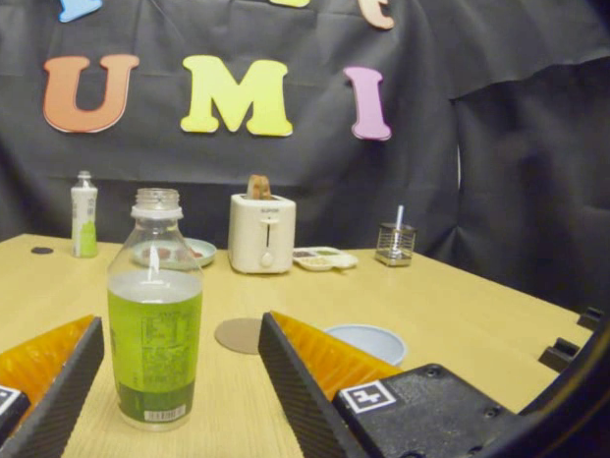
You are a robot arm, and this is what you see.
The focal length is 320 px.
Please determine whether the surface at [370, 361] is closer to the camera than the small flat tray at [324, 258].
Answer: yep
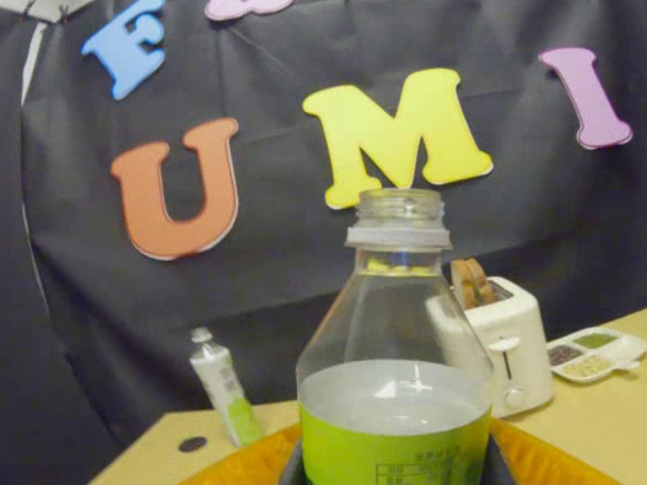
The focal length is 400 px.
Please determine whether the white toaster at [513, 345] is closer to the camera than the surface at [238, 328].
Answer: yep
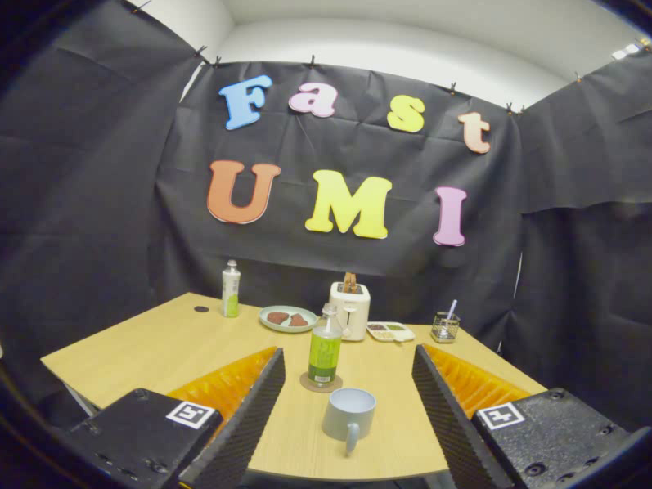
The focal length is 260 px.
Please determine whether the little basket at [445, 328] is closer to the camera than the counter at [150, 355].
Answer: nope
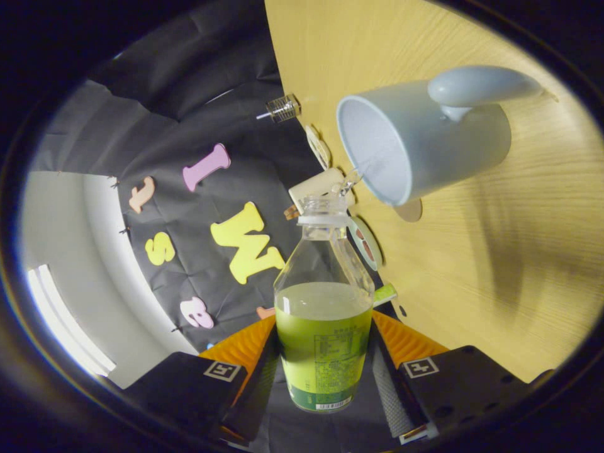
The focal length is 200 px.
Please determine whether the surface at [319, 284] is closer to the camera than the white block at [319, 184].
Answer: yep
